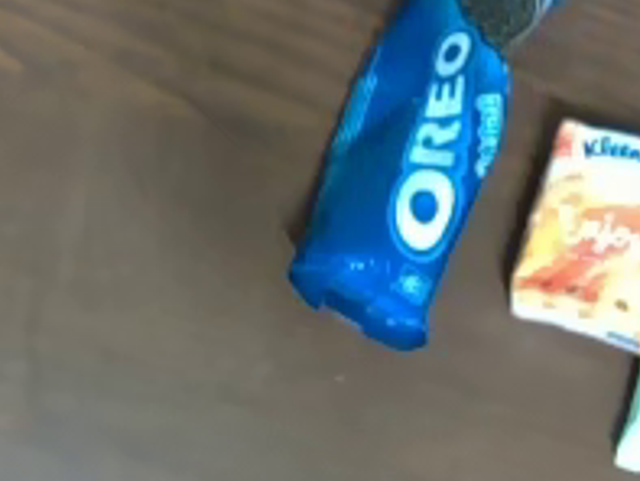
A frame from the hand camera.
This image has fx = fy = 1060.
Distance of pixel (345, 173) from the lens? Round it. -> Looks like 16 inches.
Is pixel (566, 34) less than 40 inches away from where the picture was taken? Reply YES or NO. -> YES
What's the 3D distance pixel (566, 34) to pixel (164, 229)? Round it. -> Estimated: 7 inches.
From the viewpoint of this shot, is pixel (229, 375) under 36 inches away? Reply YES or NO. -> YES
distance camera pixel (485, 222)
Round it. -> The camera is 17 inches from pixel (485, 222).
